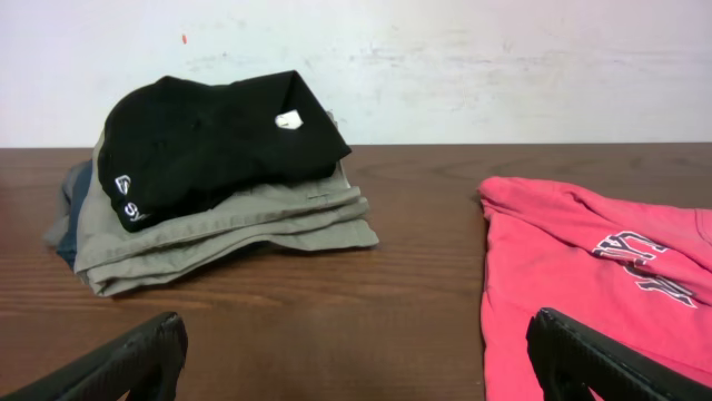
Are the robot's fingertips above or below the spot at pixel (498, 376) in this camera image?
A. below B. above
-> B
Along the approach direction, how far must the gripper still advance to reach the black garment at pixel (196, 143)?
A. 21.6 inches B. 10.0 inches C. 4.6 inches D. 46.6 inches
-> B
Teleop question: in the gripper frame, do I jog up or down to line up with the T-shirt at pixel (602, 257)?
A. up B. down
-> B
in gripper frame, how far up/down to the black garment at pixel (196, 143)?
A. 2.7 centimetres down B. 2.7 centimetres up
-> A
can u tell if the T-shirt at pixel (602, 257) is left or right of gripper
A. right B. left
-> A
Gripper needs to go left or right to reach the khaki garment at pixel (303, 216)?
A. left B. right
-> A
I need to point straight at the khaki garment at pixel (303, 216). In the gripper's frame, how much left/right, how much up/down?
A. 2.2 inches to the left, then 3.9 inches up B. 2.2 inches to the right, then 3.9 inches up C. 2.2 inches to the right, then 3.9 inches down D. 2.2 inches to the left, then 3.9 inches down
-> D
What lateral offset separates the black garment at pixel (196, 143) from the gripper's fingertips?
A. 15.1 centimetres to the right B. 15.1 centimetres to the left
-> B
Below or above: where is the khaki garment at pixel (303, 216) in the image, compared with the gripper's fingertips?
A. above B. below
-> A
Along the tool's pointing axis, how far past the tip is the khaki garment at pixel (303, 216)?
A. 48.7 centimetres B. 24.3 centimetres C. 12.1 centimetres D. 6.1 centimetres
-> B
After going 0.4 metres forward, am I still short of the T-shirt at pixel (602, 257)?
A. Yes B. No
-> B
